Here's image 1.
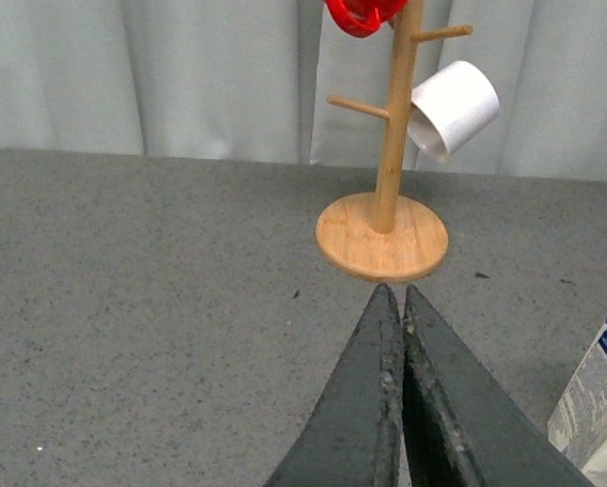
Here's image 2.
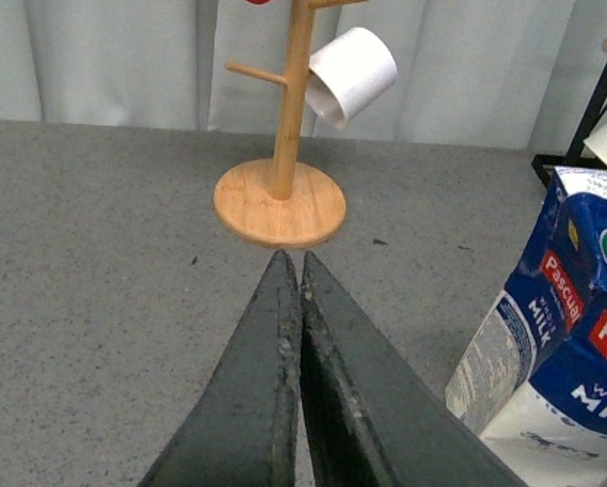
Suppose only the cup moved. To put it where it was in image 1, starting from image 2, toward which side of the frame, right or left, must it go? right
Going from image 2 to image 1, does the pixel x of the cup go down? no
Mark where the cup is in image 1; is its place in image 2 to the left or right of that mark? left
